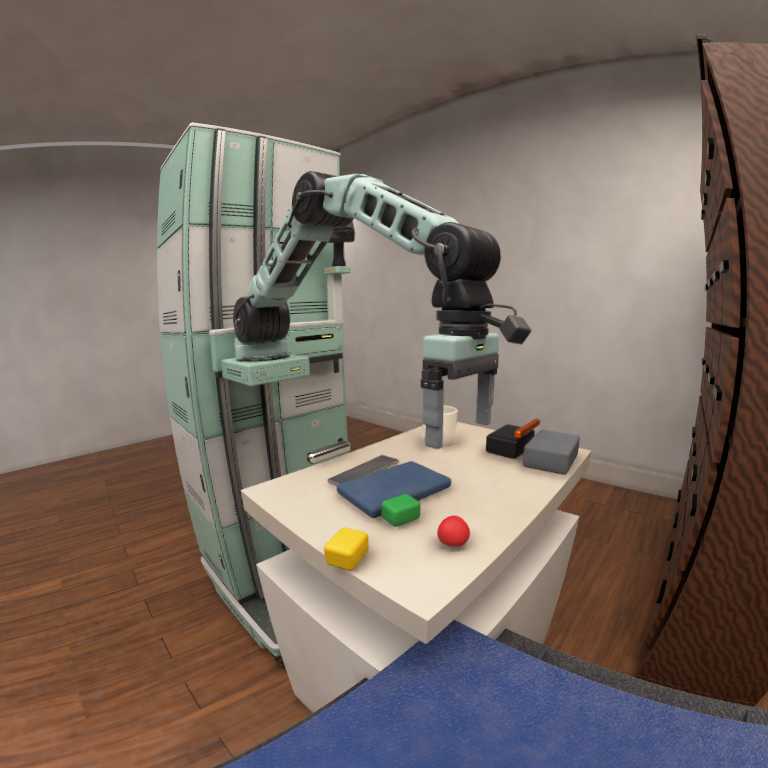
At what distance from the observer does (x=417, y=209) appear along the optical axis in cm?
45.2

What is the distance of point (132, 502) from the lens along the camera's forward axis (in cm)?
204.1

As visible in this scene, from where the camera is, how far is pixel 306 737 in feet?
1.101

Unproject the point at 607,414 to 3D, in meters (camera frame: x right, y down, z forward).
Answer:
(1.474, 0.201, 2.192)

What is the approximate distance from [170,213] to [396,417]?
281.1 cm

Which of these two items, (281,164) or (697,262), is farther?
(697,262)

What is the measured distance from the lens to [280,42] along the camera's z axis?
1644 millimetres

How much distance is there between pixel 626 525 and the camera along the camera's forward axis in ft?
5.565

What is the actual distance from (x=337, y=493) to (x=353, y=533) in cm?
20.9

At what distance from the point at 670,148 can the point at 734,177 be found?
2.510 feet

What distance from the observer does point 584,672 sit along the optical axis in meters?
0.479

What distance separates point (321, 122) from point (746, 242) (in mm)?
3477

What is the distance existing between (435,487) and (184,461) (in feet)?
3.014

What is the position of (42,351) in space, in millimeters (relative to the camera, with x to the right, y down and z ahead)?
(-3021, -288, 2375)

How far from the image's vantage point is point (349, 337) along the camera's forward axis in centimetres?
388.5

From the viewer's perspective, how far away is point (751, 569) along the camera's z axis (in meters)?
0.539

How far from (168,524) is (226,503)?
119.0cm

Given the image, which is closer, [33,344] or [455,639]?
[455,639]

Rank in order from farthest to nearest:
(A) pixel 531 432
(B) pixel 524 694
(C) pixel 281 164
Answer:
(C) pixel 281 164, (A) pixel 531 432, (B) pixel 524 694

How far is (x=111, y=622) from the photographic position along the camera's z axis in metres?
1.045

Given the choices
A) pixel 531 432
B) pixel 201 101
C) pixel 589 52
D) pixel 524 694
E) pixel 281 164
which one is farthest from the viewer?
pixel 201 101

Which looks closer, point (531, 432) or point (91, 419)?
point (531, 432)

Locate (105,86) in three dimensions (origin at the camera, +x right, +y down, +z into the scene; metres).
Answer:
(-1.985, -2.121, 1.563)
